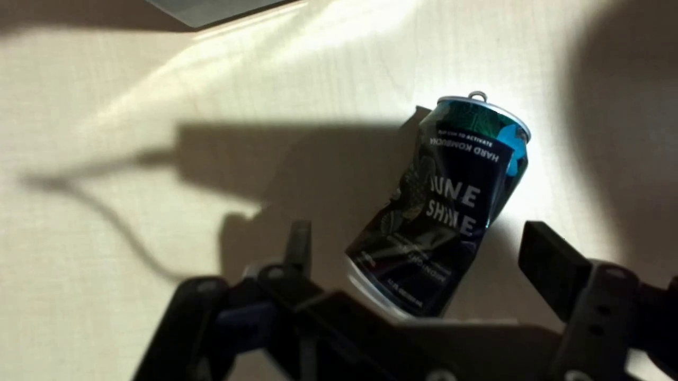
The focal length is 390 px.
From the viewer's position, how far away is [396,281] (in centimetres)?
18.6

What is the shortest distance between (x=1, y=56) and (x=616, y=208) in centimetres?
42.3

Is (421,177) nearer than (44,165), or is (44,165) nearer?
(421,177)

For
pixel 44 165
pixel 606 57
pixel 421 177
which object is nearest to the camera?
pixel 421 177

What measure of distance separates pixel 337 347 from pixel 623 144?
251 mm

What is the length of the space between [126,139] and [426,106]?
20.3cm

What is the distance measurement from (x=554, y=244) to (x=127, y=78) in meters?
0.270

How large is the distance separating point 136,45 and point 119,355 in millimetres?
218

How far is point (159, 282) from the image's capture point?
0.273 m

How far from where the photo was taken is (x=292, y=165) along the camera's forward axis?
261mm

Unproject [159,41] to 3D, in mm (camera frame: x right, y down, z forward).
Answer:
(-122, -100, 258)

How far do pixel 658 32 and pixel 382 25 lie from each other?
0.169 meters

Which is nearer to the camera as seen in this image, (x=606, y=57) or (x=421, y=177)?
(x=421, y=177)

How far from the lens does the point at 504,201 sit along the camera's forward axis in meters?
0.191

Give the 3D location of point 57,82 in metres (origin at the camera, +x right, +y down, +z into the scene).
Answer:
(-0.194, -0.074, 0.265)

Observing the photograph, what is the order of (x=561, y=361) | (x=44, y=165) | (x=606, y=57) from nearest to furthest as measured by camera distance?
1. (x=561, y=361)
2. (x=606, y=57)
3. (x=44, y=165)

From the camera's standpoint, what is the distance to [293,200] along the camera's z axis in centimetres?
26.3

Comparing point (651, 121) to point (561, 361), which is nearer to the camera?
point (561, 361)

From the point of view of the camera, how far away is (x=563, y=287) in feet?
0.424

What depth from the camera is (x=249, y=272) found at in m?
0.257

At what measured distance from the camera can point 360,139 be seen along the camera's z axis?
25.7cm

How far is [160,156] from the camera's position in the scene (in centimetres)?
26.5

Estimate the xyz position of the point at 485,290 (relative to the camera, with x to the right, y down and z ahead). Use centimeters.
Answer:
(9.6, 6.7, 26.1)
